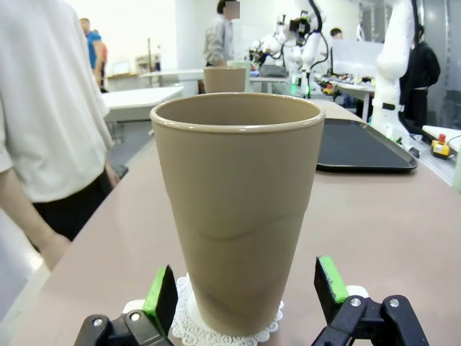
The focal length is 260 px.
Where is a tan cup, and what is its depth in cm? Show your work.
Pixel: (221, 79)
Endpoints: (204, 80), (245, 80)
Span in the image = 245 − 204 = 41 px
Real span ≈ 8.0 cm
Distance from the camera = focal length × real span / span in the image = 260 × 8.0 / 41 = 50.7 cm
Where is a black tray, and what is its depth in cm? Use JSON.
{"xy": [354, 147], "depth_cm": 53.4}
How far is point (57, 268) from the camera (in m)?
0.23
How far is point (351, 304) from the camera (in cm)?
8.6
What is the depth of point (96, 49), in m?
2.71
